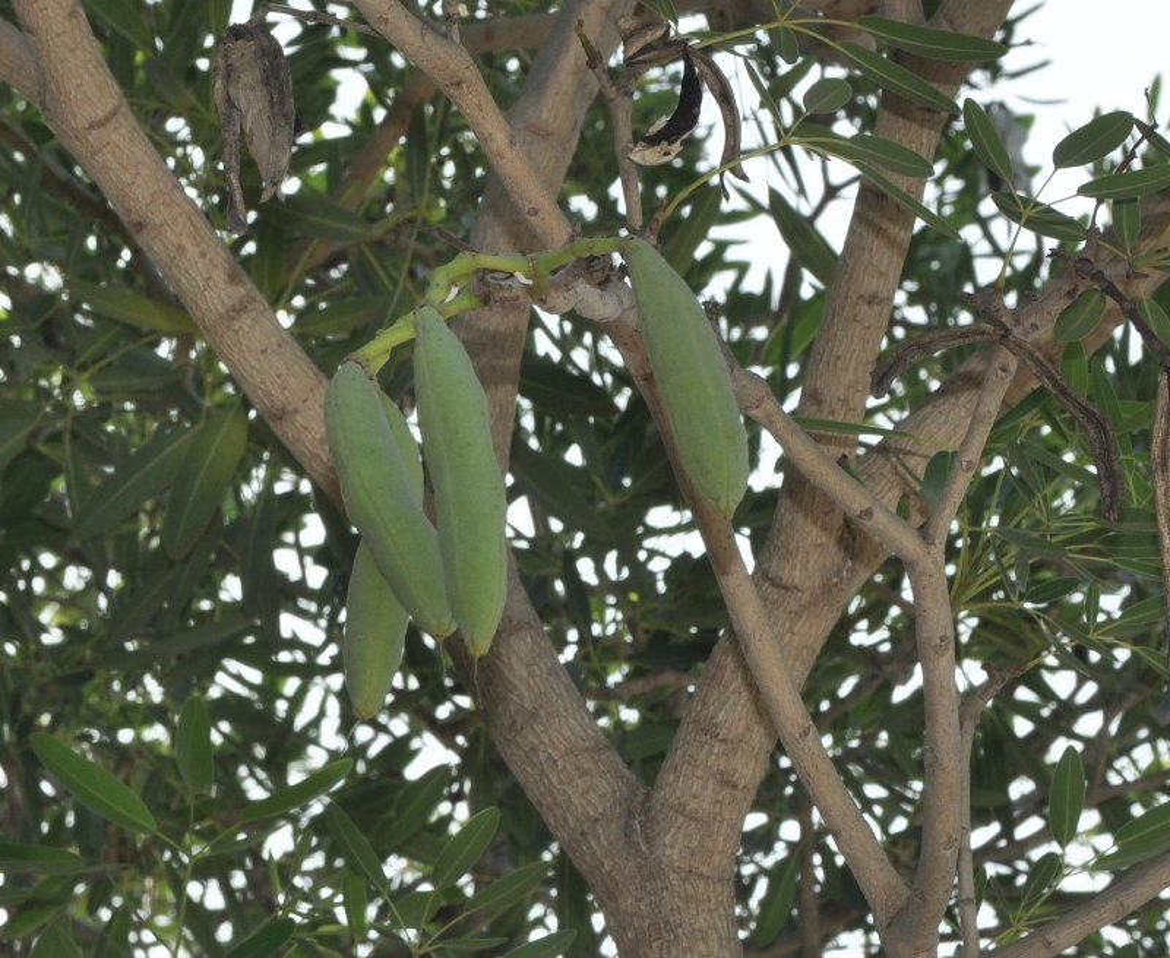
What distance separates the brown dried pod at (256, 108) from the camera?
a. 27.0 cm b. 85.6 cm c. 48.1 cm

b

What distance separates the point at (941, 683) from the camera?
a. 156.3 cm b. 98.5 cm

b

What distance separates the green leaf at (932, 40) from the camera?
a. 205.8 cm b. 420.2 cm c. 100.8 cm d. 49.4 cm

c

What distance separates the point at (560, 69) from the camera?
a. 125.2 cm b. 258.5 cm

a

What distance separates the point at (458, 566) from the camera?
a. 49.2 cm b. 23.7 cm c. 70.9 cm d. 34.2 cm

c

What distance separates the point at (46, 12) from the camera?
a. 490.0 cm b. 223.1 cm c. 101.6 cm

c

